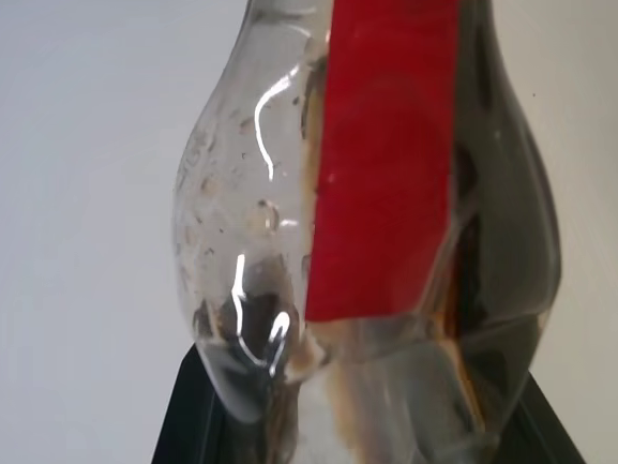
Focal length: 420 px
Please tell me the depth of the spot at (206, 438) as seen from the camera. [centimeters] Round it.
6 centimeters
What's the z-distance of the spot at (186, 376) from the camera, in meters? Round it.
0.07 meters
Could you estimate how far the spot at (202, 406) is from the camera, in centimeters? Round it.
6 centimeters
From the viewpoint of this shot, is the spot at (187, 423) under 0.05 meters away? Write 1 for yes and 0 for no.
0
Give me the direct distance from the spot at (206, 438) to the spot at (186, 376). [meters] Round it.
0.01 meters
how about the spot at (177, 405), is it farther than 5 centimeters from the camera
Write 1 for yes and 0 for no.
1
